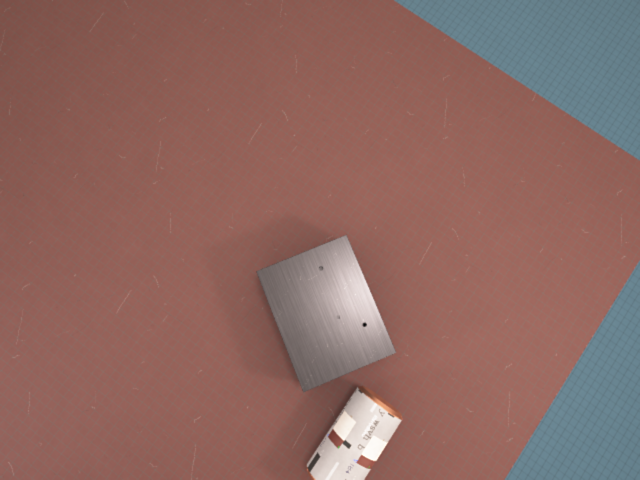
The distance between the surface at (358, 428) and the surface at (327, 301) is 153 millimetres.
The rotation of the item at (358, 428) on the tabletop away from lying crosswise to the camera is 55 degrees.
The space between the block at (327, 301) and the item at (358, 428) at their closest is 25 millimetres.
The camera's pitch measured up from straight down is 8 degrees.
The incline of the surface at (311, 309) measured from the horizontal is 0 degrees.
